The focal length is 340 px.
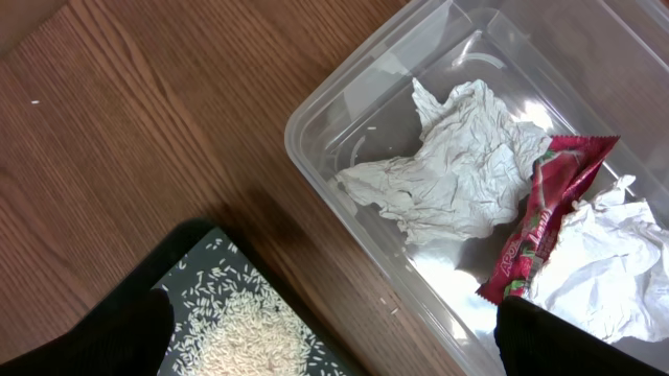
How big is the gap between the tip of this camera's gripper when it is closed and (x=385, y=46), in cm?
14.4

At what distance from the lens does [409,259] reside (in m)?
0.277

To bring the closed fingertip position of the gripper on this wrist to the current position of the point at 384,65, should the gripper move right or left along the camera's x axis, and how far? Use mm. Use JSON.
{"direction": "right", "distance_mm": 30}

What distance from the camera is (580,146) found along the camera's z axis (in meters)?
0.244

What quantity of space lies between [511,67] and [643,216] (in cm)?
14.8

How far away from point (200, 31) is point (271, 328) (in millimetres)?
261

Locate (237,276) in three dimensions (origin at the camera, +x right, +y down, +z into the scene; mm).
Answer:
(-80, 71, 277)

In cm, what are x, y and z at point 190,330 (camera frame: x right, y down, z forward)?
(-12.0, 11.6, 27.8)

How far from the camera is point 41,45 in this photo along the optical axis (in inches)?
11.97

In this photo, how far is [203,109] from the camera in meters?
0.294

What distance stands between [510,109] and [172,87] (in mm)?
285

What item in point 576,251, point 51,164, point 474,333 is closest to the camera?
point 576,251

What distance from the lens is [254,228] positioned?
28.7cm

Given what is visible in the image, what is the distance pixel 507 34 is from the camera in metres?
0.269

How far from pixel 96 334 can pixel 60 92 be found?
0.329m

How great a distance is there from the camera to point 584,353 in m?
0.064

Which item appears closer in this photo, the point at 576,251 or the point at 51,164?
the point at 576,251

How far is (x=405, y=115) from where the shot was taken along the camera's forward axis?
10.97 inches

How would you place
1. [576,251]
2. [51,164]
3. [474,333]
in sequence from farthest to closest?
[51,164] → [474,333] → [576,251]

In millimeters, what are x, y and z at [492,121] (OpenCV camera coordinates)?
(115, -50, 249)

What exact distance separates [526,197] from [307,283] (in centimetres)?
18.4

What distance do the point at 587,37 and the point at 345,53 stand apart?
0.171 meters

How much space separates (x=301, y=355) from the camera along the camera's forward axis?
10.71 inches

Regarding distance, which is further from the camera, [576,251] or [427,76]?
[427,76]

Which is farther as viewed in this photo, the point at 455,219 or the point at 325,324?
the point at 325,324

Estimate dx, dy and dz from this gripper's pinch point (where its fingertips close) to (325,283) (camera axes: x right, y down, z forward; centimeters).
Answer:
(-0.8, 4.4, 18.6)

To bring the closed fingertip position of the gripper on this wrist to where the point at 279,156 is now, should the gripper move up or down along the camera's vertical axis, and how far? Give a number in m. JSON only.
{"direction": "up", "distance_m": 0.062}
